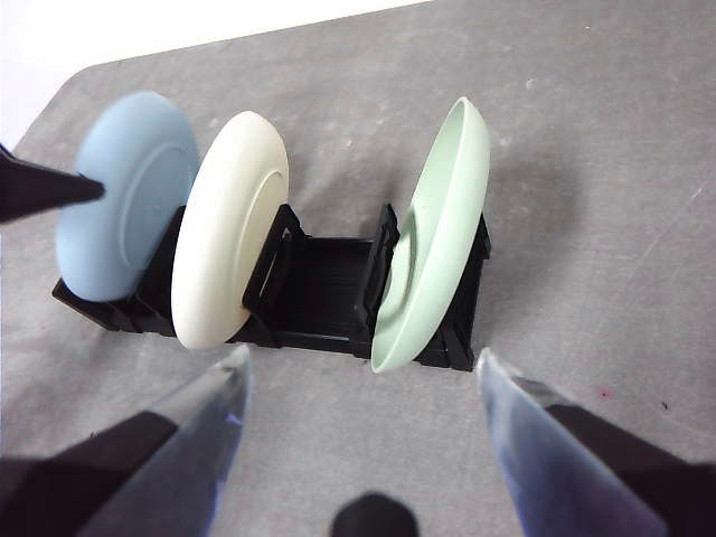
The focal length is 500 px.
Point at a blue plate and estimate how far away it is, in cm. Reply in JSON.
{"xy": [138, 150], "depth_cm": 42.5}
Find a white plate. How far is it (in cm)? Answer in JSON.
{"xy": [239, 190], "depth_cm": 34.5}
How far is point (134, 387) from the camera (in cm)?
49.6
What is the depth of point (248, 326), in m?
0.455
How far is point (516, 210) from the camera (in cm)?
45.9
